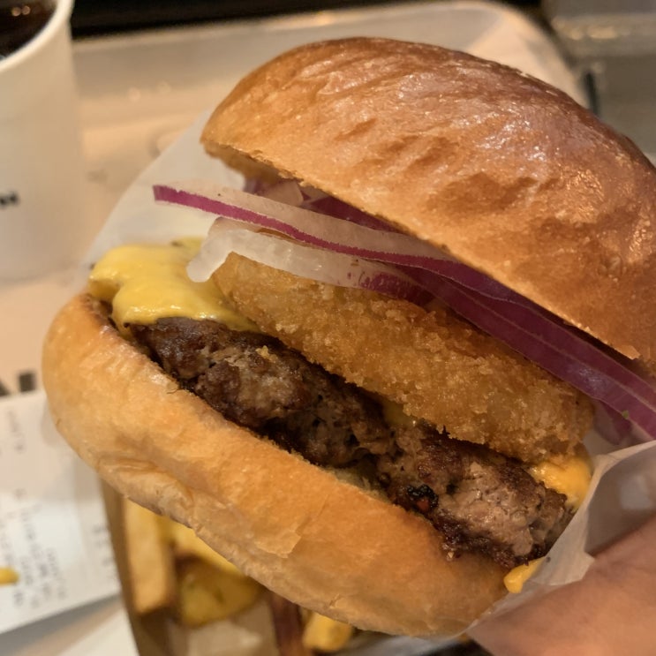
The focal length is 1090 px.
Point <506, 421> — depth? roughly 8.5 inches
The french fry at <148, 560> — depth? roughly 10.4 inches
The beef patty — depth? roughly 8.7 inches
The white onion slice at <302, 263> — depth? roughly 8.5 inches
The bottom bun at <252, 493> — depth? roughly 8.4 inches
The melted yellow cheese at <159, 286> — depth? roughly 9.2 inches
